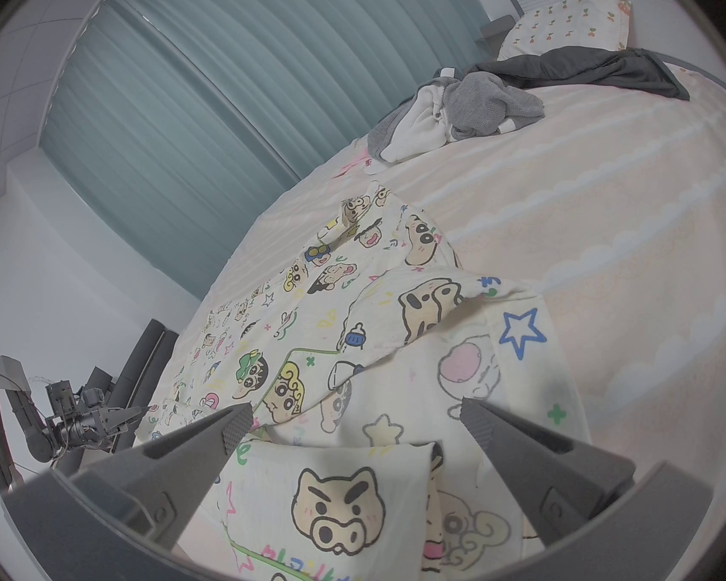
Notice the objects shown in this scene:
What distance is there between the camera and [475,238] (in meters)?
0.166

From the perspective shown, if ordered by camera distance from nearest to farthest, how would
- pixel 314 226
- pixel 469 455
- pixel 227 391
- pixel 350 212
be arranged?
pixel 469 455 → pixel 227 391 → pixel 350 212 → pixel 314 226

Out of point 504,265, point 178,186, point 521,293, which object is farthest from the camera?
point 178,186

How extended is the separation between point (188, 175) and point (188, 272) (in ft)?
3.130

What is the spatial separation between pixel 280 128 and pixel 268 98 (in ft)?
0.683

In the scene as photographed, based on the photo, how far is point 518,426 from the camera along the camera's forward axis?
5.7cm

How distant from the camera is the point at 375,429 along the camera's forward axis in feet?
0.358

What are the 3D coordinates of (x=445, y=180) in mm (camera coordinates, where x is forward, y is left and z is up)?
(240, -99, 131)

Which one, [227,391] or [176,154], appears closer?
[227,391]

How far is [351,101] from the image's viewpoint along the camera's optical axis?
3.563ft

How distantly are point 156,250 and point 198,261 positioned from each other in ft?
1.462

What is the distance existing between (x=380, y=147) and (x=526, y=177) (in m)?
0.288

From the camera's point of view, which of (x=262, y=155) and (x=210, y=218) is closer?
(x=262, y=155)

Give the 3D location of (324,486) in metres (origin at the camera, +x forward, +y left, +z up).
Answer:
(0.081, 0.017, -0.092)

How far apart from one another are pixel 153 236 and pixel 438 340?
237.0 cm

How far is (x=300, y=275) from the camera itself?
0.968 feet

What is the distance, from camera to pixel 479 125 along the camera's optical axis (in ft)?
0.859

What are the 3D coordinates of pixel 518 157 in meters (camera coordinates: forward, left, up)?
(0.192, -0.172, 0.146)

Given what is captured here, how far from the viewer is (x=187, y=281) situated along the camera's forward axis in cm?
182.5

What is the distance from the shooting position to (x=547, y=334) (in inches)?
3.34

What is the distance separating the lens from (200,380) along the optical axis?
0.305 metres

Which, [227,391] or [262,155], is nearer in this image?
[227,391]

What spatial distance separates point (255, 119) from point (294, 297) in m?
1.463
